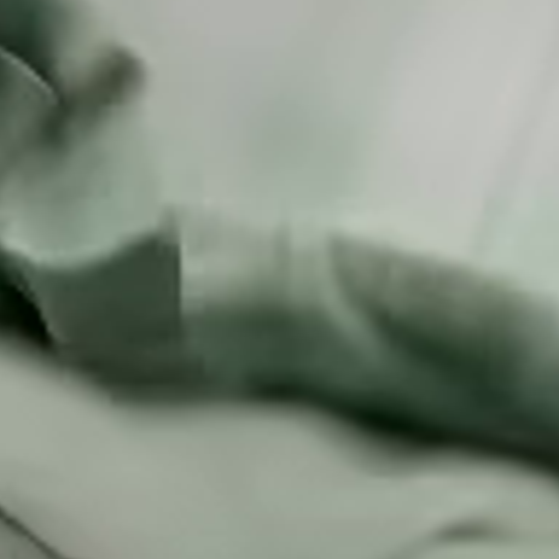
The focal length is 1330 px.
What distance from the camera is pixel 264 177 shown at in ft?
1.45

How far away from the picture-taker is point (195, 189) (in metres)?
0.45

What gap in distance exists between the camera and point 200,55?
0.45 metres

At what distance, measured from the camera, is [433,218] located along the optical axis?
1.427 feet

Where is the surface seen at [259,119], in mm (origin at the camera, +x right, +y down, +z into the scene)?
(-7, -53, 444)

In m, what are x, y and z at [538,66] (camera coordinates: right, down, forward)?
(0.082, -0.067, 0.432)

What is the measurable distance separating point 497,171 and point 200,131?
0.322 feet

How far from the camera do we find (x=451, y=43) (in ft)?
1.44

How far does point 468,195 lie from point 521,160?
0.064 ft

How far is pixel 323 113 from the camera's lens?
44.2 centimetres

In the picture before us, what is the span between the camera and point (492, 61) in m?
0.43

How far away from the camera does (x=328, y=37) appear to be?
0.44 metres

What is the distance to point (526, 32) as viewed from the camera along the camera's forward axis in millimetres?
433

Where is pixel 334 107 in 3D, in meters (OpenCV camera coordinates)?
(0.018, -0.056, 0.441)
